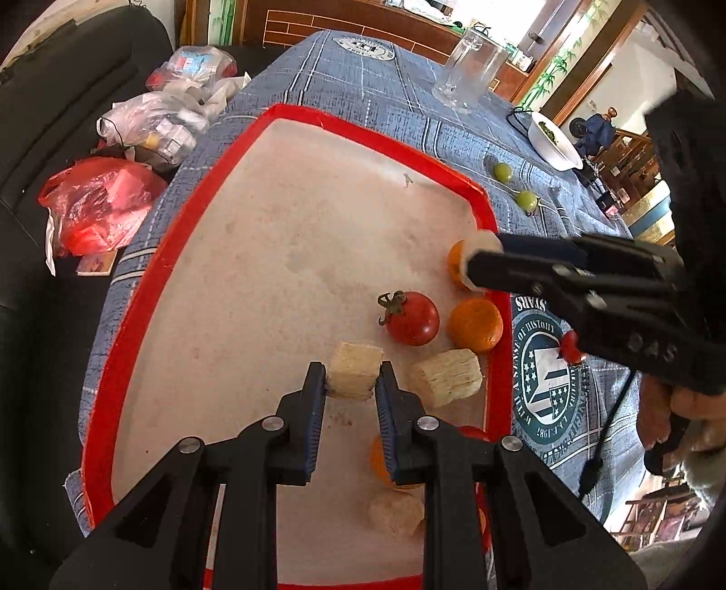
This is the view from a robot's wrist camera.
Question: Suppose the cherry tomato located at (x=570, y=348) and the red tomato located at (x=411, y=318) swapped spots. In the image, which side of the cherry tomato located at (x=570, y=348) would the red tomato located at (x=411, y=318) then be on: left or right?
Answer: right

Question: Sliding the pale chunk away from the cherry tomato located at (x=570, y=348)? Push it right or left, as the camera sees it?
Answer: left

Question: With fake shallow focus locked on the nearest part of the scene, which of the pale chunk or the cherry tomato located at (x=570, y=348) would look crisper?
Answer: the pale chunk

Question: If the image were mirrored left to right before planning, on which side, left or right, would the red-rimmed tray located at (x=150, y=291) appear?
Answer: right

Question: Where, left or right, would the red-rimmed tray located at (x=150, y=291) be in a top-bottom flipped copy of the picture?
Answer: left

